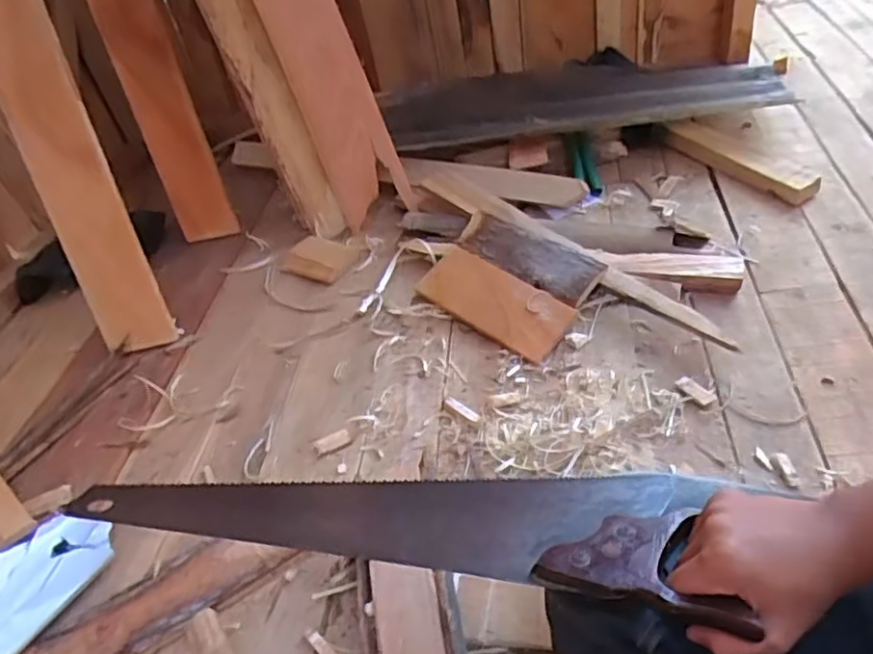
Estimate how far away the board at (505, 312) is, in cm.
92.1
